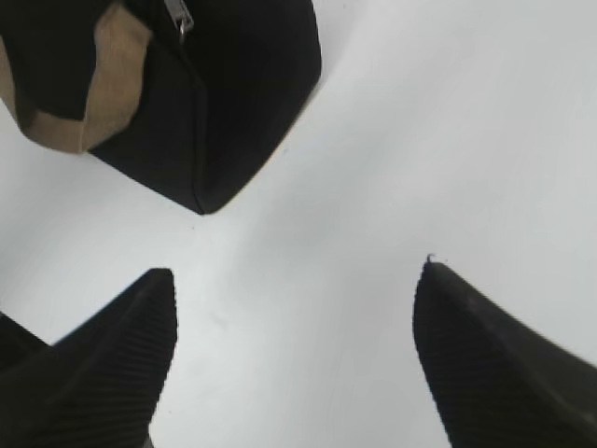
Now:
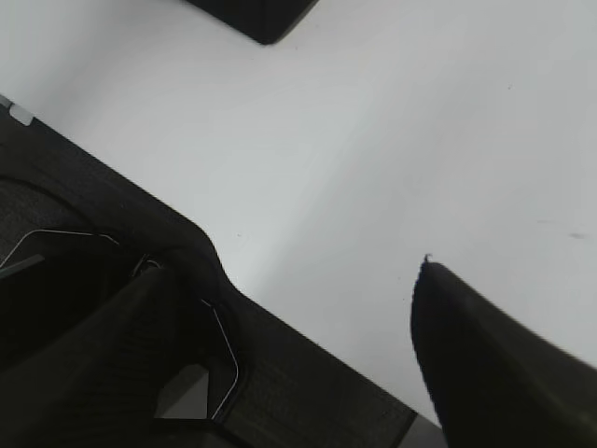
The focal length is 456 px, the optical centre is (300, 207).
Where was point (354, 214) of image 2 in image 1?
[286, 379]
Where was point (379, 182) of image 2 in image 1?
[312, 348]
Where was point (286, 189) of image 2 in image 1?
[221, 353]
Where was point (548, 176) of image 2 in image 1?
hidden
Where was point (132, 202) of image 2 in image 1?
hidden
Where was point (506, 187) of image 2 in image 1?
hidden
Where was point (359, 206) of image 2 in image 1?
[291, 372]
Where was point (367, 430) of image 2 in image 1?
out of view
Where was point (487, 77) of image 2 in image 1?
[422, 244]
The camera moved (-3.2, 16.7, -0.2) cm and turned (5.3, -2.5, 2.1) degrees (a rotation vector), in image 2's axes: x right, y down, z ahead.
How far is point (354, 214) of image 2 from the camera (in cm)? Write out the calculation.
Match in image 1: (286, 379)
Lens distortion: small
Corrected for the turn = (286, 379) rotated by (-5.3, 2.5, -2.1) degrees = (313, 429)
Shift in y = 429 − 214 = 215 px
Pixels from centre = 429 − 207 = 222 px
Depth = (focal length × move down − pixels from centre × move ahead) / shift = (456 × 16.7 − 222 × (-0.2)) / 215 = (7615.2 − (-44.4)) / 215 = 7659.6 / 215 = 35.6 cm
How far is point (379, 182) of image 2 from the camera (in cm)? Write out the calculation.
Match in image 1: (312, 348)
Lens distortion: small
Corrected for the turn = (312, 348) rotated by (-5.3, 2.5, -2.1) degrees = (339, 395)
Shift in y = 395 − 182 = 213 px
Pixels from centre = 395 − 207 = 188 px
Depth = (focal length × move down − pixels from centre × move ahead) / shift = (456 × 16.7 − 188 × (-0.2)) / 213 = (7615.2 − (-37.6)) / 213 = 7652.8 / 213 = 35.9 cm
